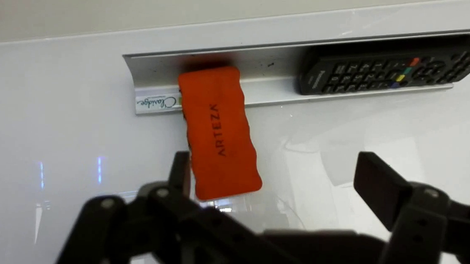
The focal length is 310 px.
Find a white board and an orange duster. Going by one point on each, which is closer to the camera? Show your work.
White board: pixel (28, 131), depth ≈ 28.5 cm
Orange duster: pixel (222, 133), depth ≈ 25.6 cm
Depths: 25.6 < 28.5
Closer: orange duster
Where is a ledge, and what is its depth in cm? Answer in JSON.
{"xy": [157, 73], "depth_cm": 26.8}
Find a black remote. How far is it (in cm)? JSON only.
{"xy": [379, 66], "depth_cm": 25.7}
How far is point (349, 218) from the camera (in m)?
0.276
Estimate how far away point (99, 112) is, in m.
0.290
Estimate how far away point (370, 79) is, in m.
0.275
